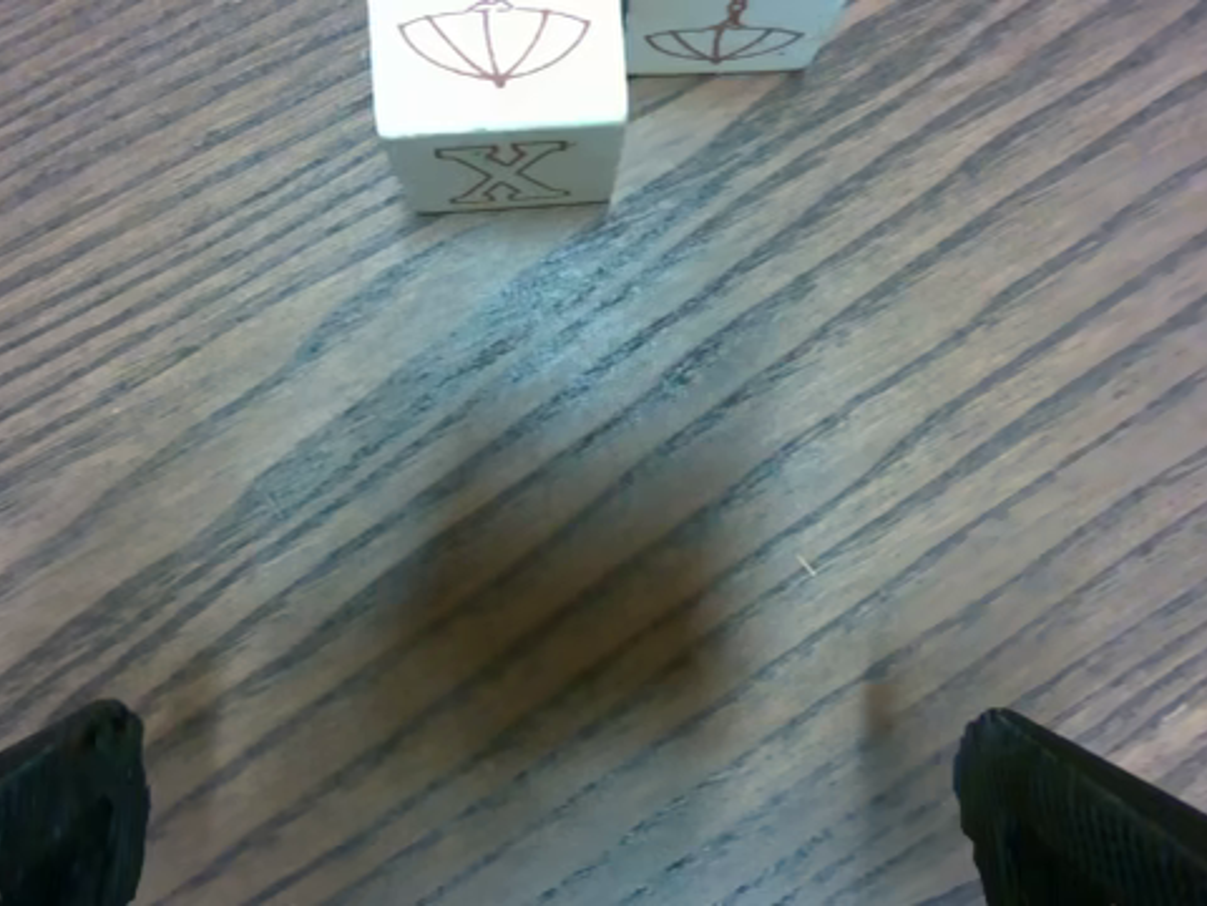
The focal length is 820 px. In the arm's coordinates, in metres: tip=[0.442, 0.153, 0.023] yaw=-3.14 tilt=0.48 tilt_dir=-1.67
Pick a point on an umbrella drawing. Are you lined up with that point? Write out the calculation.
Umbrella drawing: at (496, 41)
Going straight down, the gripper lands at: (561, 692)
Error right in the image ≈ -0.009 m
Error up in the image ≈ 0.081 m
Image right, in the arm's axes = (cos(yaw), sin(yaw)) = (cos(-3.14), sin(-3.14)) = (-1.000, -0.002)
Image up, in the arm's axes = (-sin(yaw), cos(yaw)) = (0.002, -1.000)
Move = error right × image right + error up × image up = -0.009 × (-1.000, -0.002) + 0.081 × (0.002, -1.000) = (0.009, -0.081) m
New position = tip + move = (0.442, 0.153) + (0.009, -0.081) = (0.451, 0.072) m
Distance to move = √(0.009² + (-0.081)²) = 0.081 m
Lined up (within 0.02 m)? 0.081 ≥ 0.02, so no
